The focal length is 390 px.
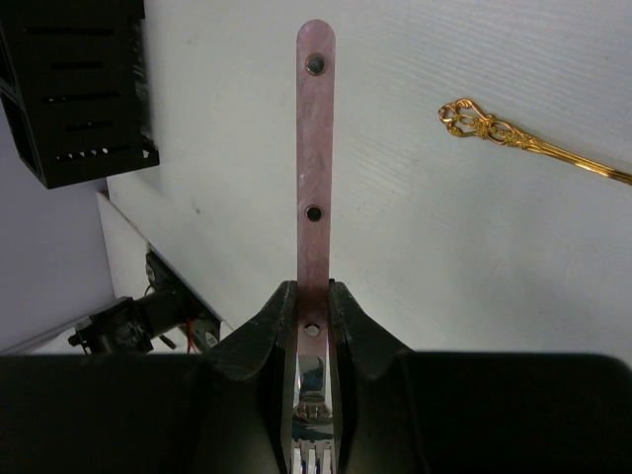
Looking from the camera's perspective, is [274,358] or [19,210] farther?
[19,210]

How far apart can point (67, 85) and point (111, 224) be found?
0.39 m

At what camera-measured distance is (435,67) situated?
217mm

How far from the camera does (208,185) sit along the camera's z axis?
0.43 metres

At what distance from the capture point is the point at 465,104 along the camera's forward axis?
21.2 centimetres

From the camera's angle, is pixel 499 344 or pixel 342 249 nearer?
pixel 499 344

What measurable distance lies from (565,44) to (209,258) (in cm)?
41.4

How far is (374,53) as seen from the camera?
0.24 metres

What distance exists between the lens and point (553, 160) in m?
0.19

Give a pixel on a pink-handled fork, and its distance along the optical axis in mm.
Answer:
(314, 148), 124 mm

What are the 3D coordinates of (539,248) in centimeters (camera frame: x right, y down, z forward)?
(12.4, 0.7, 21.0)

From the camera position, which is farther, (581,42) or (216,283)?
(216,283)

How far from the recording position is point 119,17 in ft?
1.29

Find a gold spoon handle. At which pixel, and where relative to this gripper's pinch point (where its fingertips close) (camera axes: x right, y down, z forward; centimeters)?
[494,128], offset (9.7, -7.7, 5.7)

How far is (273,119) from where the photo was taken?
325 mm

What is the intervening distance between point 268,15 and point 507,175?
0.21m

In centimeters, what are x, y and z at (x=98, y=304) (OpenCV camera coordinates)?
(-47.2, 15.3, 85.1)

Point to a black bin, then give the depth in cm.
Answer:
(79, 89), 39.8 cm

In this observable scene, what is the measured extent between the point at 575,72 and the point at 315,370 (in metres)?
0.17

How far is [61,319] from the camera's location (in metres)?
0.80
